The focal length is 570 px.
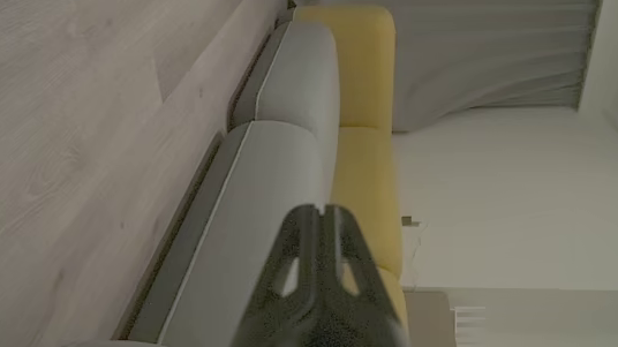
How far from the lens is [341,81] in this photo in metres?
3.100

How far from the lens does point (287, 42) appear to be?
2.590 metres

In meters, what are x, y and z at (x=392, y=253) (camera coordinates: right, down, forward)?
(0.338, 0.321, 2.301)

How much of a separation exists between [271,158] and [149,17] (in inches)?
21.92

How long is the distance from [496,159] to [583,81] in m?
1.087

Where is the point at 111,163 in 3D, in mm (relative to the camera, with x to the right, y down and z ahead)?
(-393, -22, 1142)

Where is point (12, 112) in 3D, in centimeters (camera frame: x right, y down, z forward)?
(-42.4, -8.8, 81.8)

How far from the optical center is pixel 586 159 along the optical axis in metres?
3.527

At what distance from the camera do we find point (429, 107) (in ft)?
12.816

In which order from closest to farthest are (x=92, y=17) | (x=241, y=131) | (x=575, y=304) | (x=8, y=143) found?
(x=8, y=143) < (x=92, y=17) < (x=241, y=131) < (x=575, y=304)

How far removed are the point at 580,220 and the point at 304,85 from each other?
1781 mm

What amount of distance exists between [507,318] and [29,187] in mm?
2300

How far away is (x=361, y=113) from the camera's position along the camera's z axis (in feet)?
10.402

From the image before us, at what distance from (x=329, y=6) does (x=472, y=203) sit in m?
1.466

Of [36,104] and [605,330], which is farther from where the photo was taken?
[605,330]

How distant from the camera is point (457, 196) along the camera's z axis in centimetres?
317.7

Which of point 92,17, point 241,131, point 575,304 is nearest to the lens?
point 92,17

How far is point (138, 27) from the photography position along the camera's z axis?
4.178ft

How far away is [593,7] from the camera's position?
12.253 ft

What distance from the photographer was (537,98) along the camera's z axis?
13.067 feet

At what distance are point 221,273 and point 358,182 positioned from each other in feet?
4.871

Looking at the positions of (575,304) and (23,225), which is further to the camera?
(575,304)
